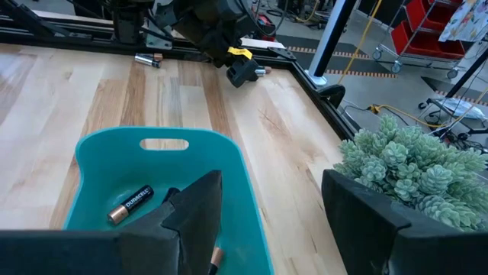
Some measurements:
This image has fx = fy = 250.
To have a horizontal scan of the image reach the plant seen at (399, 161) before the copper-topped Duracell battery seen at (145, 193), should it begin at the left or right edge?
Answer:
right
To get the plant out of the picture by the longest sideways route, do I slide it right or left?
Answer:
left
